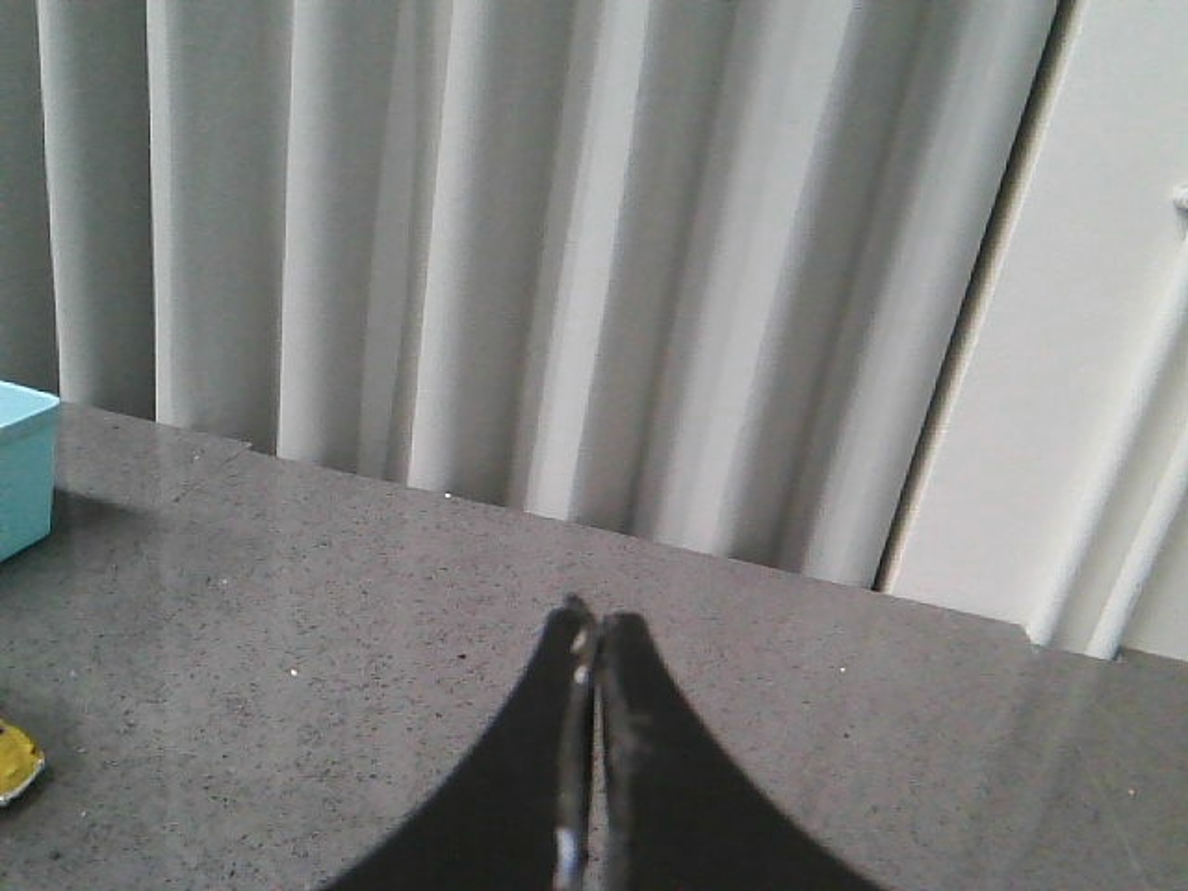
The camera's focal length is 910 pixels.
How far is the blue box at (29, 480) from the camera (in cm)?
62.0
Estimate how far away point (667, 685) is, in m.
0.092
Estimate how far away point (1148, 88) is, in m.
0.586
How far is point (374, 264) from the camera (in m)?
0.764
